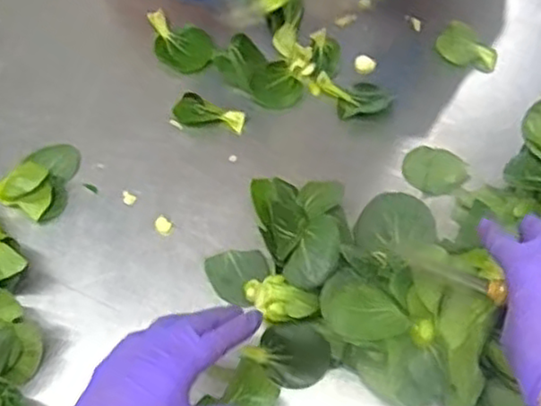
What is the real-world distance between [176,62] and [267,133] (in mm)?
138

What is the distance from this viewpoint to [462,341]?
1.738 ft

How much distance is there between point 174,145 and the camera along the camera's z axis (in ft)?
2.38

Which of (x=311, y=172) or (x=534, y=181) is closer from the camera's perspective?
(x=534, y=181)

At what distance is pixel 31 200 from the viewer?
0.68m

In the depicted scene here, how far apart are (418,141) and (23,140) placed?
402 millimetres

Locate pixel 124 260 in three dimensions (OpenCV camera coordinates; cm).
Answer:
(-13.7, 5.6, 66.4)

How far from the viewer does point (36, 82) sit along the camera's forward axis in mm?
791

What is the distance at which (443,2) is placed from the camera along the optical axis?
794 mm

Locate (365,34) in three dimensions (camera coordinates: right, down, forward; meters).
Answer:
(0.105, -0.180, 0.787)

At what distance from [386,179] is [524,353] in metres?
0.29

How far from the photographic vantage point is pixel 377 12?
801 mm

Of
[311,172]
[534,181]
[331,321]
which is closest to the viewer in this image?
[331,321]

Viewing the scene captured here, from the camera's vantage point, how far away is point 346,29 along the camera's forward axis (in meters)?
0.79

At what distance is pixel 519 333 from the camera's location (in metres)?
0.43

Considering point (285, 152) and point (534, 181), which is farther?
point (285, 152)

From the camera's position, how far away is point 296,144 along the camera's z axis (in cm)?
71.8

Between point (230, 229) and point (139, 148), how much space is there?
139 mm

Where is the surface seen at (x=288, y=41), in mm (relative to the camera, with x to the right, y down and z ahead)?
(21, -170, 778)

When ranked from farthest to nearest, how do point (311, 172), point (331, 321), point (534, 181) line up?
point (311, 172)
point (534, 181)
point (331, 321)

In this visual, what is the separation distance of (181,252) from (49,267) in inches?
4.93

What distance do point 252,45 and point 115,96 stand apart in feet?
0.51
